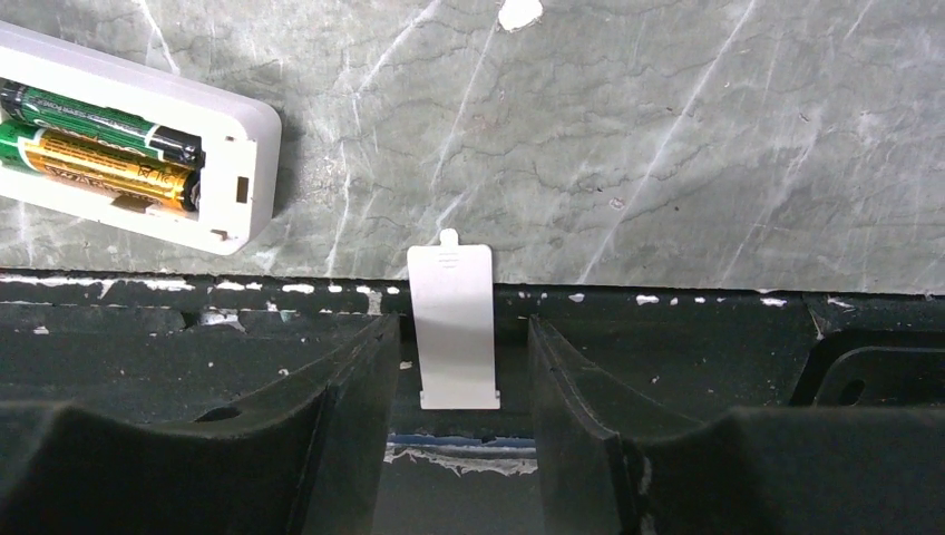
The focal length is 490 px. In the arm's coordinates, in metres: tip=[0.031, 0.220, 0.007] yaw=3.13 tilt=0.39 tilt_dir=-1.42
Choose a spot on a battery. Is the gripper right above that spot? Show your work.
Battery: pixel (37, 149)
Spot straight below the gripper: (462, 325)
Error right in the image ≈ -0.093 m
Error up in the image ≈ 0.059 m
Image right, in the arm's axes = (cos(yaw), sin(yaw)) = (cos(3.13), sin(3.13)) = (-1.000, 0.012)
Image up, in the arm's axes = (-sin(yaw), cos(yaw)) = (-0.012, -1.000)
Move = error right × image right + error up × image up = -0.093 × (-1.000, 0.012) + 0.059 × (-0.012, -1.000) = (0.092, -0.060) m
New position = tip + move = (0.031, 0.220) + (0.092, -0.060) = (0.123, 0.160) m
Length of the move = √(0.092² + (-0.060)²) = 0.110 m
Lined up (within 0.02 m)? 0.110 ≥ 0.02, so no
